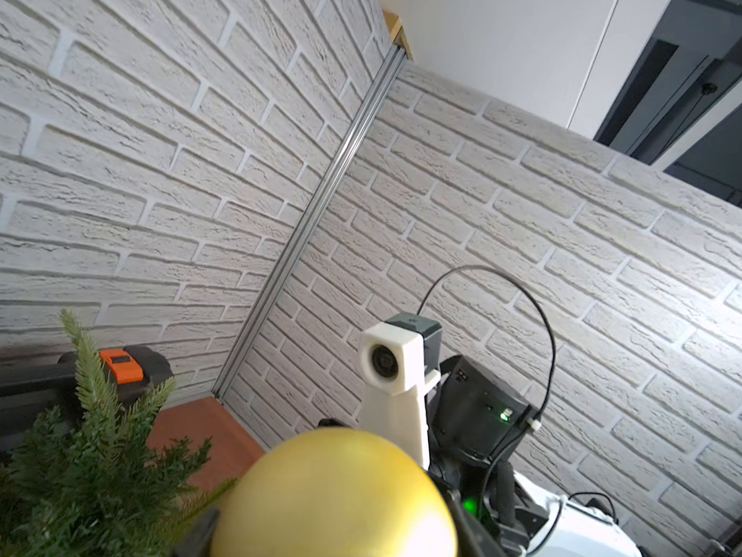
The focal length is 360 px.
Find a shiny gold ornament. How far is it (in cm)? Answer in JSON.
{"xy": [336, 544], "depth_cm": 6.9}
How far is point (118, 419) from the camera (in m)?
0.332
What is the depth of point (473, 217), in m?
0.778
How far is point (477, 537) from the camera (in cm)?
8.0
